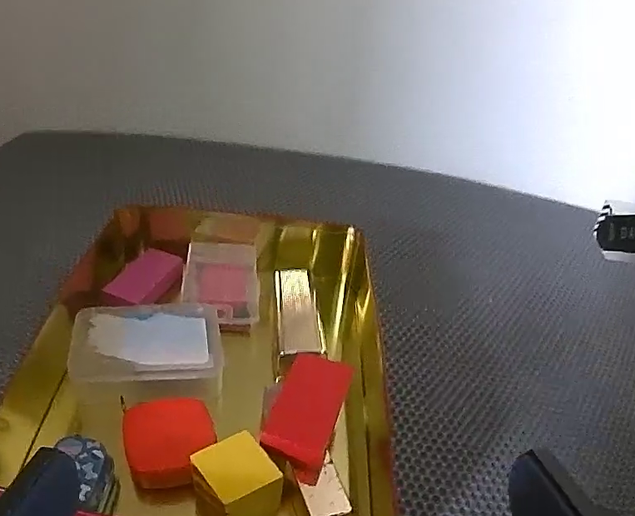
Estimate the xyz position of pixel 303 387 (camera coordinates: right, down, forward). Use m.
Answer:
(-0.007, 0.065, 0.253)

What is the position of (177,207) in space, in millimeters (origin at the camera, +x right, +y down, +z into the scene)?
(-104, -38, 372)

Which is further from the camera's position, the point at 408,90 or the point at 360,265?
the point at 408,90

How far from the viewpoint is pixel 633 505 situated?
251 mm

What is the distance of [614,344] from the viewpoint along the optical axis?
38.1 cm

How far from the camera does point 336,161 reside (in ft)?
1.97

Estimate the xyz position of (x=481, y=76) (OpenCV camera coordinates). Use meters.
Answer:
(0.183, -0.205, 0.529)

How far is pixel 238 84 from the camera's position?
57.4cm

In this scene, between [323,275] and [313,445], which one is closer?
[313,445]

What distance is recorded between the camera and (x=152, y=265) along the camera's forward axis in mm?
363

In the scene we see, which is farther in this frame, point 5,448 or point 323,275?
point 323,275

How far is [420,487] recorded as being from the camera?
0.26m

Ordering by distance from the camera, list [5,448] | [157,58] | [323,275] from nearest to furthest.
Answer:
[5,448] < [323,275] < [157,58]

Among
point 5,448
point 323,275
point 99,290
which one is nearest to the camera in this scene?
point 5,448

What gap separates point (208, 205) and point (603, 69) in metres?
0.46

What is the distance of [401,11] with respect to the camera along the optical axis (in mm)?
506

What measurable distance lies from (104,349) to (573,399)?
314mm

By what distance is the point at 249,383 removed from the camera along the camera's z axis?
0.30m

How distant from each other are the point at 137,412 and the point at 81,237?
0.23m

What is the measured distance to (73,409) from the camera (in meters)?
0.26

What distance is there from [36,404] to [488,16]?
544 mm

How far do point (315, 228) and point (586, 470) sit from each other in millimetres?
252

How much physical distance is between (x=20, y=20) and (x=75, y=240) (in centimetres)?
37.9
